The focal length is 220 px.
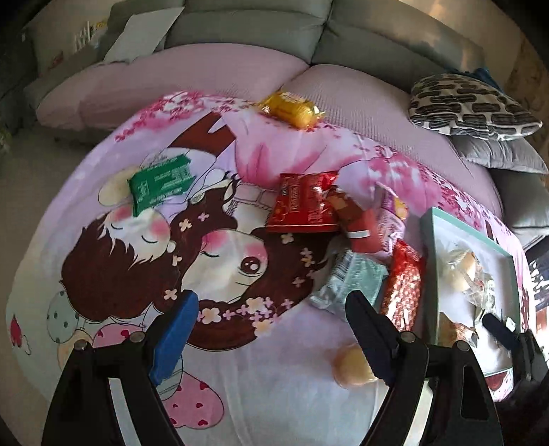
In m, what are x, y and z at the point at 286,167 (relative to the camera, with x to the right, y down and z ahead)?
(0.016, -0.074, 0.281)

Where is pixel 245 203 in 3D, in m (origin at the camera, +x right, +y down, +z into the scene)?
(-0.032, -0.022, 0.242)

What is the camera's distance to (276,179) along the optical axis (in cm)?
26.7

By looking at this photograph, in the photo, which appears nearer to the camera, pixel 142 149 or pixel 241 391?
pixel 241 391

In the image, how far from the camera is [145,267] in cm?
18.7

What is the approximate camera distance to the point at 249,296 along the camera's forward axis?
19.1 centimetres

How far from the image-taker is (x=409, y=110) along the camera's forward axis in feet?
1.47

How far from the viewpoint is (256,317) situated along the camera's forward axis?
0.18 m

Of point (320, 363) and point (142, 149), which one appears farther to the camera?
point (142, 149)

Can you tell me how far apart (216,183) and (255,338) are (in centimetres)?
17.4

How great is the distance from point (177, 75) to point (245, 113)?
0.36 meters

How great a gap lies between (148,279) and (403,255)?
26.9 centimetres

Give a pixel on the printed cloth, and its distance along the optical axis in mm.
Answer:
[95, 275], 167 mm

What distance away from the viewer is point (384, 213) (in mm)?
220

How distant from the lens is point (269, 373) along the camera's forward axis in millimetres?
154

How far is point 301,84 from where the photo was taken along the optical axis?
1.576 ft

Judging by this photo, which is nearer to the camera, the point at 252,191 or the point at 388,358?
the point at 388,358

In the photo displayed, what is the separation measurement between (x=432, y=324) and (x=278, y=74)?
2.269 ft
